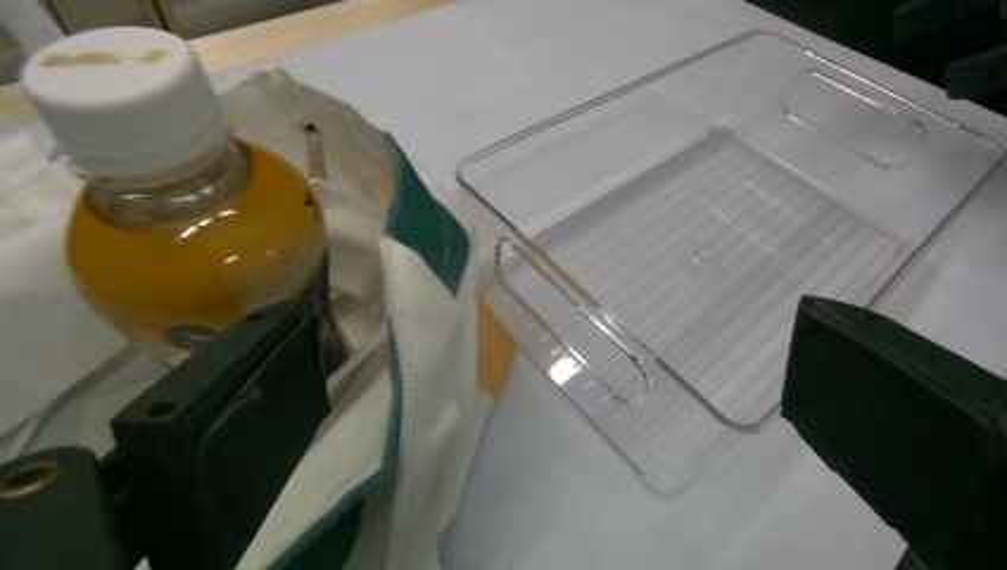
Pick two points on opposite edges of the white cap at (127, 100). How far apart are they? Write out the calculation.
Real span ≈ 2.9 cm
Edge pixels: (55, 137), (198, 66)
Apparent span = sqrt((198 - 55)^2 + (137 - 66)^2) = 160 px
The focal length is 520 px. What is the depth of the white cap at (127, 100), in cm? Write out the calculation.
Depth = focal length * real span / apparent span = 520 * 2.9 / 160 = 9.4 cm
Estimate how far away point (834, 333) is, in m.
0.079
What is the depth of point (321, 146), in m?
0.223
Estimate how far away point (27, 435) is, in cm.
20.4
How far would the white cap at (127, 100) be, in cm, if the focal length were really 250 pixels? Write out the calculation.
Depth = focal length * real span / apparent span = 250 * 2.9 / 160 = 4.5 cm
